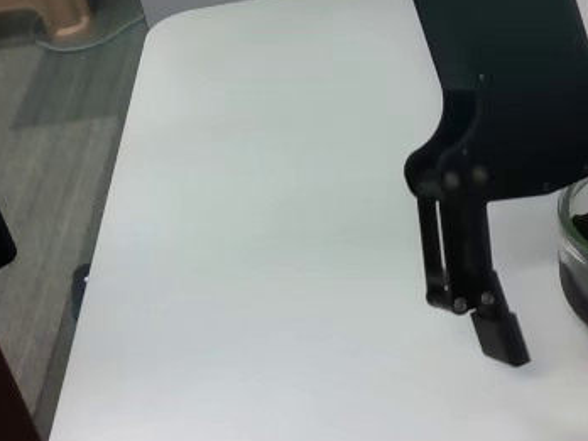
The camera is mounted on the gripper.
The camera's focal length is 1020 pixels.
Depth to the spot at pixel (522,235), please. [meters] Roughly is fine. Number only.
0.44
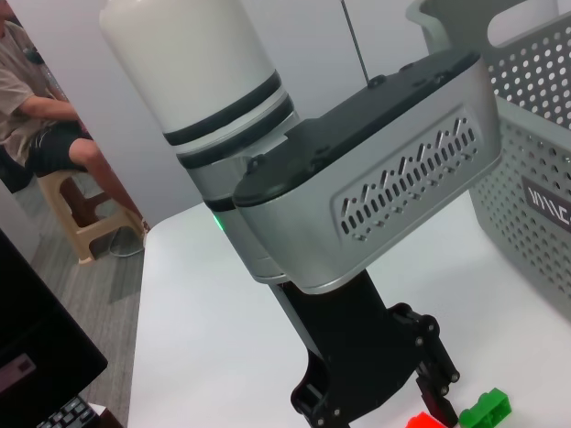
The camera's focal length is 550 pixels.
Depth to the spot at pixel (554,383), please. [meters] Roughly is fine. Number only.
0.34
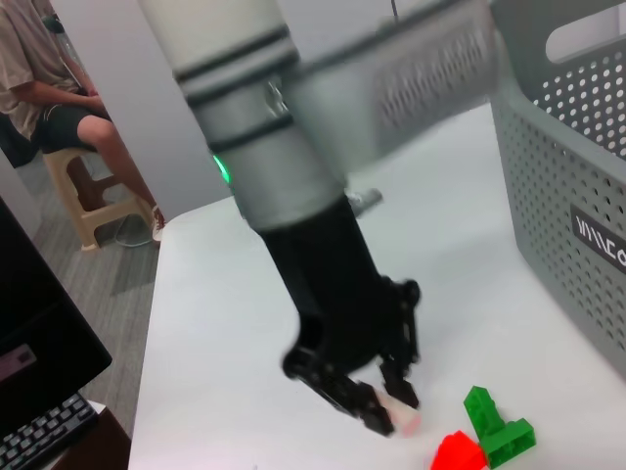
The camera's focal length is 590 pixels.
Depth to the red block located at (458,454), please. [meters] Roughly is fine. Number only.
0.34
